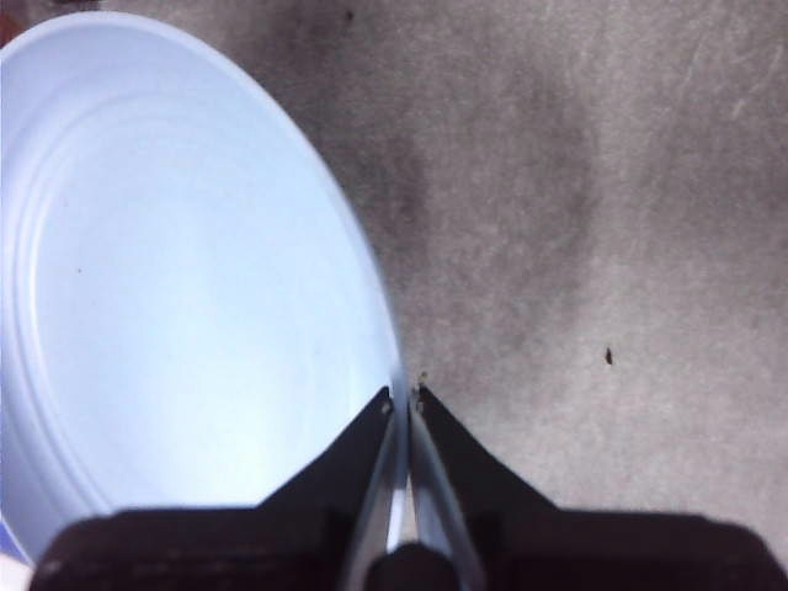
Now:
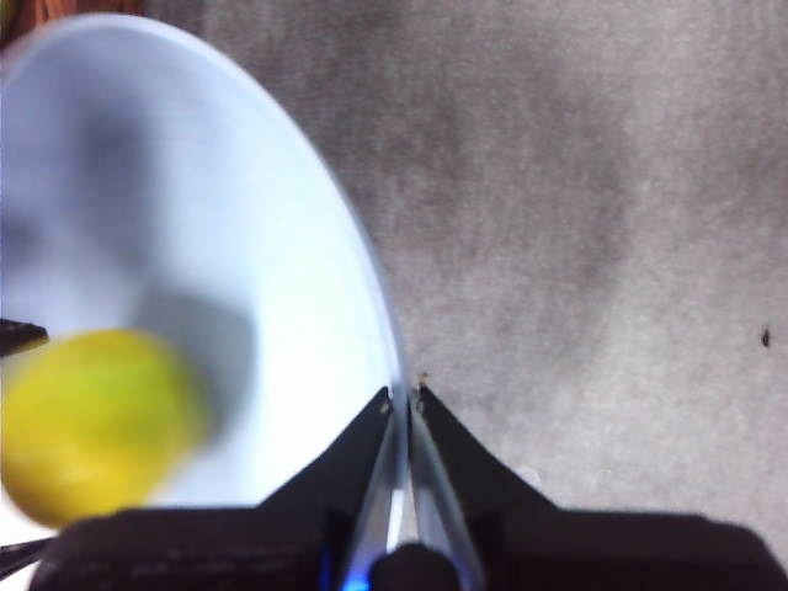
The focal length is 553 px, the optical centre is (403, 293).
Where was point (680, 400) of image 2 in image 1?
[545, 419]
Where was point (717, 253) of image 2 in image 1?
[559, 283]
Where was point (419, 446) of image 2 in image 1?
on the gripper
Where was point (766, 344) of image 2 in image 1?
[608, 361]
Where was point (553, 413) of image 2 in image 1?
hidden
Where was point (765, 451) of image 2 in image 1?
[620, 459]
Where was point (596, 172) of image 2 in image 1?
[454, 219]
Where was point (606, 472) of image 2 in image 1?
hidden
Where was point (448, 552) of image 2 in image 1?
on the gripper
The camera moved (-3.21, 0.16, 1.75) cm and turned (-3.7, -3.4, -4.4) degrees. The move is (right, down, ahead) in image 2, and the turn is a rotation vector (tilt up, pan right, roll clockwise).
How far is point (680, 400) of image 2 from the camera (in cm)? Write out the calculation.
Match in image 1: (545, 419)
Lens distortion: small
Without the rotation = (545, 419) rotated by (3.7, 3.4, 4.4) degrees = (570, 395)
Parallax in x = 570 - 680 = -110 px
Pixels from centre = 570 - 403 = 167 px
Depth = (focal length * move right - pixels from centre * move ahead) / parallax = (553 * (-3.21) - 167 * 1.75) / (-110) = (-1775.13 - 292.25) / (-110) = -2067.38 / (-110) = 18.8 cm
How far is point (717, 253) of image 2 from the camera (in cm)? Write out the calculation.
Match in image 1: (559, 283)
Lens distortion: small
Without the rotation = (559, 283) rotated by (3.7, 3.4, 4.4) degrees = (597, 260)
Parallax in x = 597 - 717 = -120 px
Pixels from centre = 597 - 403 = 194 px
Depth = (focal length * move right - pixels from centre * move ahead) / parallax = (553 * (-3.21) - 194 * 1.75) / (-120) = (-1775.13 - 339.5) / (-120) = -2114.63 / (-120) = 17.6 cm
